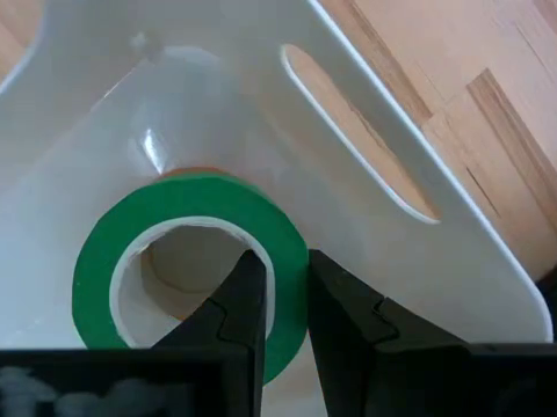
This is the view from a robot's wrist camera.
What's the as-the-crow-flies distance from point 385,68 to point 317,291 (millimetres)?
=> About 107 millimetres apart.
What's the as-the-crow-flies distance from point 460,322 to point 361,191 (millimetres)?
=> About 66 millimetres apart.
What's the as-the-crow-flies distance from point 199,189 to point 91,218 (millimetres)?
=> About 74 millimetres apart.
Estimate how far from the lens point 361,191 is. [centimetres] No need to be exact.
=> Looks like 16 centimetres.
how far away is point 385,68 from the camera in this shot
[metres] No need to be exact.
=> Close to 0.16 metres.
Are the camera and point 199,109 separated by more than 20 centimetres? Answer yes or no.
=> No.
